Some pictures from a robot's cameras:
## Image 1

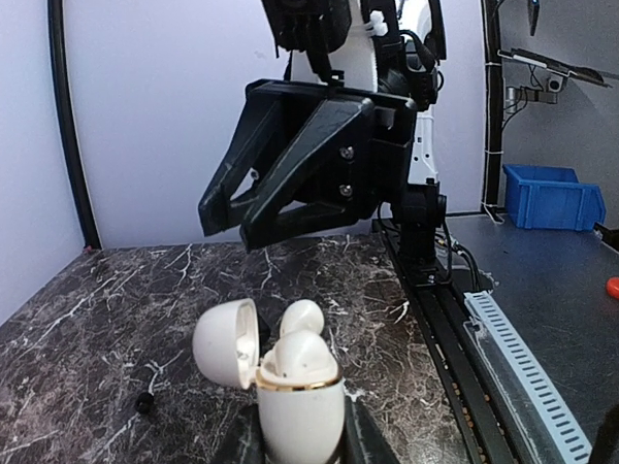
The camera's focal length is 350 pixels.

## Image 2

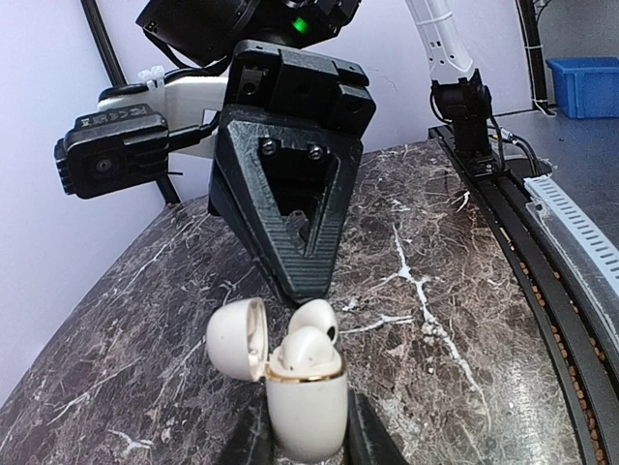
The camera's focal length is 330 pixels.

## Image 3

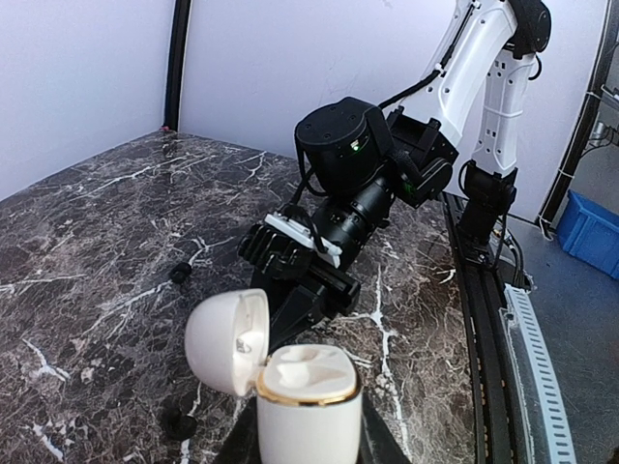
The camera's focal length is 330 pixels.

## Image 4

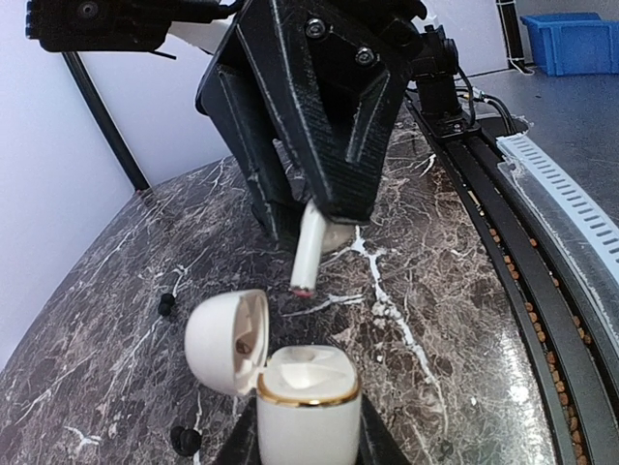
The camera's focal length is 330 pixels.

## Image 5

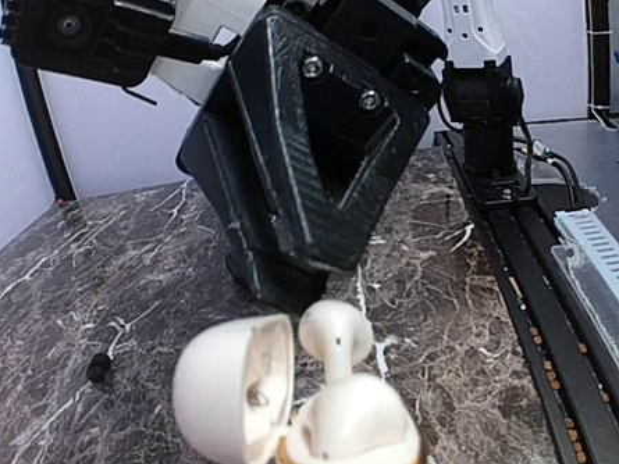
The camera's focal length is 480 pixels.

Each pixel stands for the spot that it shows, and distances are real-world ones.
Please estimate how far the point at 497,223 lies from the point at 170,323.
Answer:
approx 13.0 inches
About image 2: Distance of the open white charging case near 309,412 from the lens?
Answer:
Somewhere near 2.8 inches.
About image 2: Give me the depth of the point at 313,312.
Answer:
Estimated at 3.9 inches.
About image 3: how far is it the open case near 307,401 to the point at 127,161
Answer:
I'd say 25.4 inches.
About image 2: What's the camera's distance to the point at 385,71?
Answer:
About 26.1 inches from the camera.
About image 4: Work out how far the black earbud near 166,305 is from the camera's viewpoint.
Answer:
13.3 inches, roughly.
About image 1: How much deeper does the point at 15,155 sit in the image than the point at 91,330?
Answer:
I'd say 3.4 inches.
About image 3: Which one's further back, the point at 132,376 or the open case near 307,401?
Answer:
The point at 132,376 is further.
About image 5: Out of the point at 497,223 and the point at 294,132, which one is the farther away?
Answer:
I'd go with the point at 497,223.
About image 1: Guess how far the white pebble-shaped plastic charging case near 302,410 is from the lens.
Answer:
Estimated at 2.9 inches.
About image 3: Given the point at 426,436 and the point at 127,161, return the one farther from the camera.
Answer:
The point at 127,161 sits farther back.
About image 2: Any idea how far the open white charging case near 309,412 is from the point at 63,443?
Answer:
Around 15.0 inches.
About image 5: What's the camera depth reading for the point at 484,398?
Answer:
It's about 10.6 inches away.
